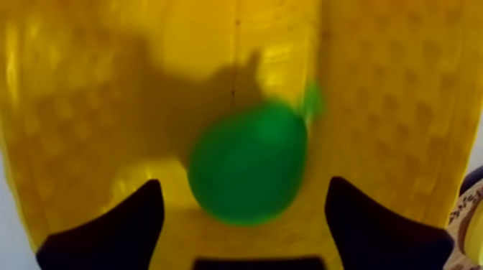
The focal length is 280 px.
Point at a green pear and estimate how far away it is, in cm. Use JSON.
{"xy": [248, 164], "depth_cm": 18.3}
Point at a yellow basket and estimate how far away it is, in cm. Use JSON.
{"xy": [86, 108], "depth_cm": 12.0}
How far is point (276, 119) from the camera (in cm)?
18.6
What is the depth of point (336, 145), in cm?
18.7
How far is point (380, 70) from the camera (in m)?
0.144
